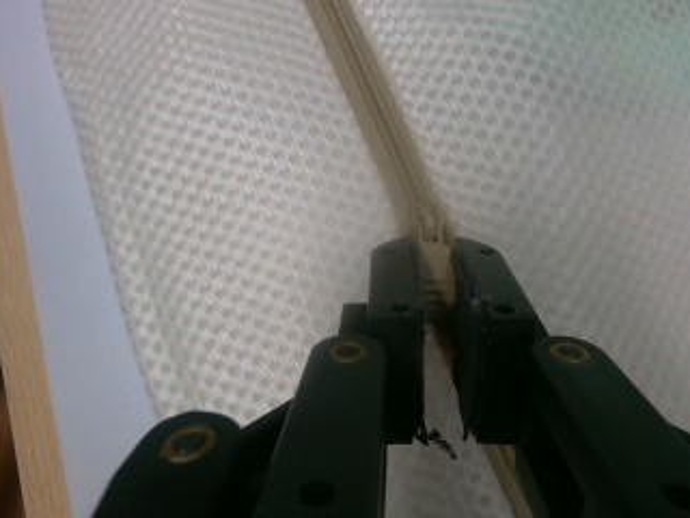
Operator: Depth of pixel (65, 83) from the viewer?
Robot: approximately 15.1 centimetres
Operator: From pixel (80, 182), how far is pixel (361, 52)?
Robot: approximately 9.0 centimetres
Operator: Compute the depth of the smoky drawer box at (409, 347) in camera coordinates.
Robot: not in view
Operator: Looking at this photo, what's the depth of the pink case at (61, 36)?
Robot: not in view
Operator: Locate a zipper track with one point.
Robot: (361, 87)
